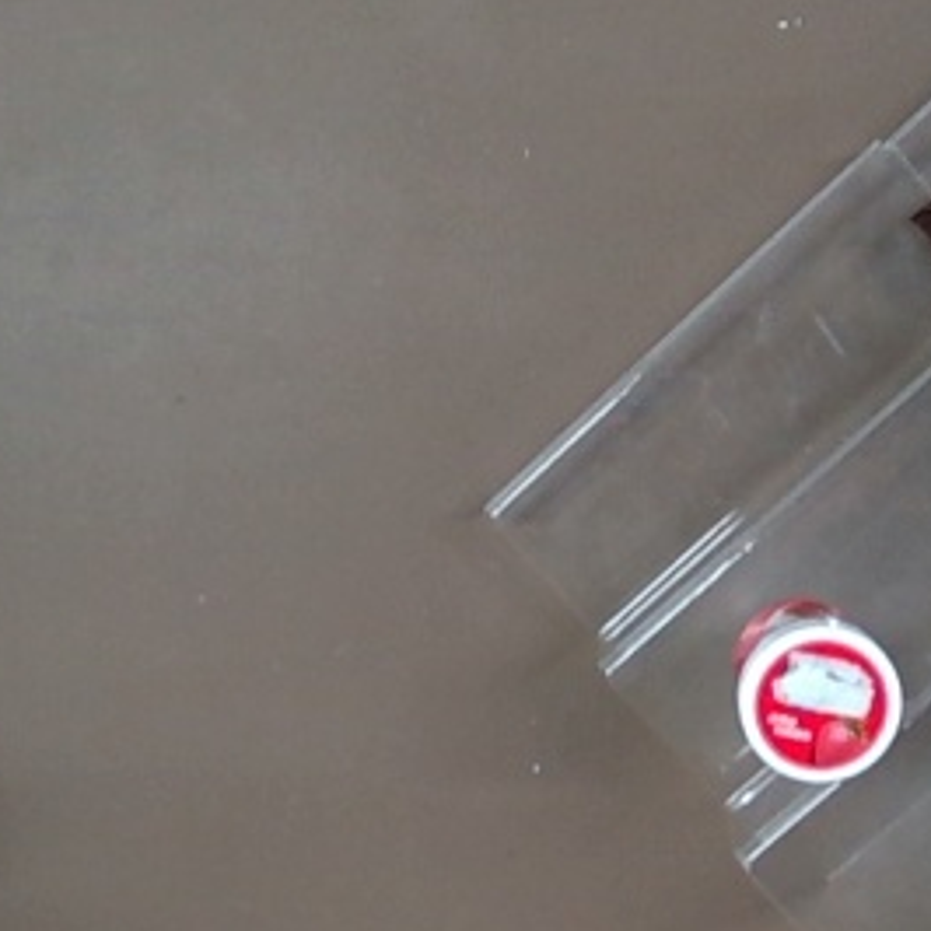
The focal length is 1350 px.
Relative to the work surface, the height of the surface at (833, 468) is 0.0 cm.
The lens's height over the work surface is 61.9 cm.
